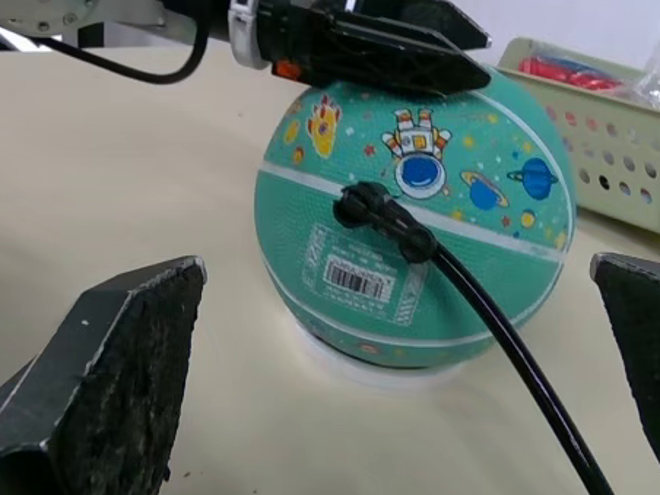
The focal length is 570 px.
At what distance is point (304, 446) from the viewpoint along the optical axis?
10.65 inches

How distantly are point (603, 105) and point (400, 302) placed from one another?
0.312 metres

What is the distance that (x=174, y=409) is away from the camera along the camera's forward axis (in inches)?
3.49

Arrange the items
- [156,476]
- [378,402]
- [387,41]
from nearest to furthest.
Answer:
[156,476] < [387,41] < [378,402]

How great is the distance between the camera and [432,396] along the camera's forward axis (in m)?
0.312

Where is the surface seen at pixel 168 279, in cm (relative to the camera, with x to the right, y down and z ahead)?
(-2.4, 0.5, 8.6)

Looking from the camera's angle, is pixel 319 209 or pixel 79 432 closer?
pixel 79 432

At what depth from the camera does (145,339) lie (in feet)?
0.248

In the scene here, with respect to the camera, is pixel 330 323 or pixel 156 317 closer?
pixel 156 317

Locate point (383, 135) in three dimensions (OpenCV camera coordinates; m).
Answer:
(0.022, -0.048, 0.240)

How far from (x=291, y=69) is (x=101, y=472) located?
0.220 m

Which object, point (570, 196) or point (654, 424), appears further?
point (570, 196)

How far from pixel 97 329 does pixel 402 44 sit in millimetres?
193

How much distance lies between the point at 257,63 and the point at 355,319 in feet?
0.415

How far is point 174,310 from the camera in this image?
87mm

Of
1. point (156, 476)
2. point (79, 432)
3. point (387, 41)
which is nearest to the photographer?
point (79, 432)

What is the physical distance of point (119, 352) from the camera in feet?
0.224

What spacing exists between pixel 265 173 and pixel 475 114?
10.0 centimetres

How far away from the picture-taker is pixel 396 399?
0.307 metres

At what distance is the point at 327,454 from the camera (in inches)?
10.55

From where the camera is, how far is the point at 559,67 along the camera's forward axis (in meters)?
0.570

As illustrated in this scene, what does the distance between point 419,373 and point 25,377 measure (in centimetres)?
27.9

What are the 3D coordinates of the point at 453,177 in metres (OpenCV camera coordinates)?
(0.051, -0.029, 0.235)
